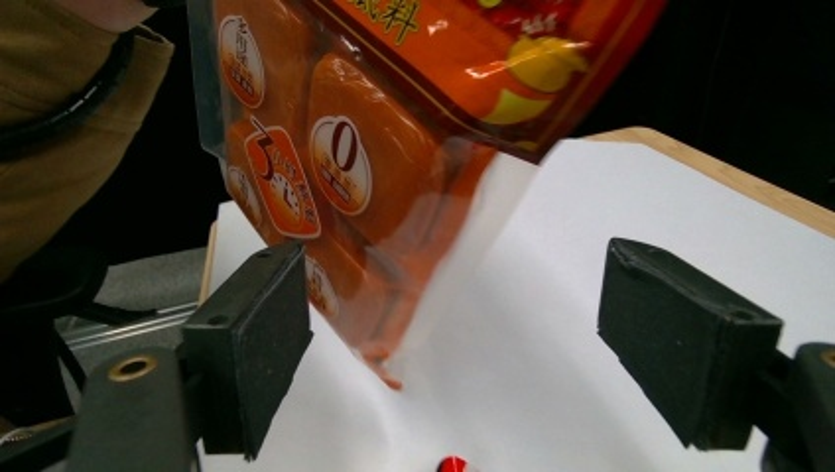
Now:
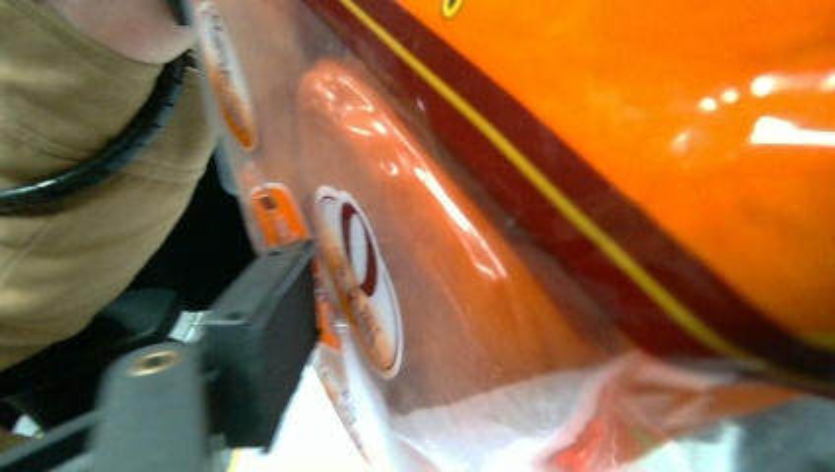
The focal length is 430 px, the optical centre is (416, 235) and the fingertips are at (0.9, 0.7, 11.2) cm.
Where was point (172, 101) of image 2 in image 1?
[126, 63]
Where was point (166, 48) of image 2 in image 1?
[129, 21]
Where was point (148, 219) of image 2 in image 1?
[95, 165]
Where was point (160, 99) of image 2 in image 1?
[119, 61]
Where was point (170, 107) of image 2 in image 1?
[124, 68]
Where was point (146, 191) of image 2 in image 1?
[99, 140]
